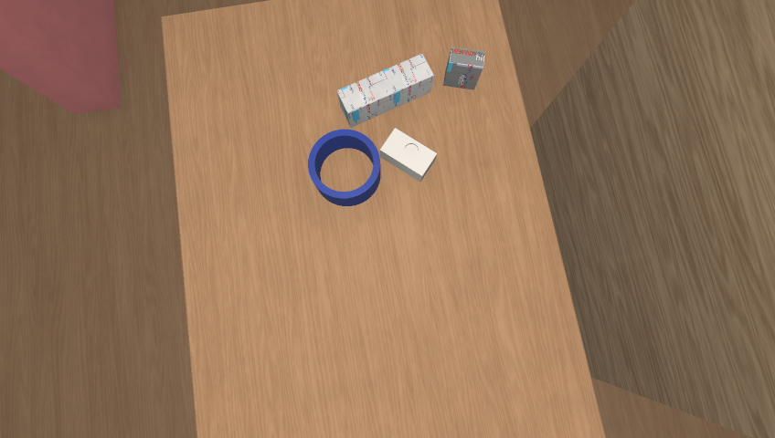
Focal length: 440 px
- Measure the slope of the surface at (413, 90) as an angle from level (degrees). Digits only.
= 90
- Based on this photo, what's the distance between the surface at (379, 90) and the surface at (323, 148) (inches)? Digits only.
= 4.2
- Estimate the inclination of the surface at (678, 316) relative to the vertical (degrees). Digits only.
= 0
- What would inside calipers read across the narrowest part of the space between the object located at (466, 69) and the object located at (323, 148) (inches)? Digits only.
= 5.7
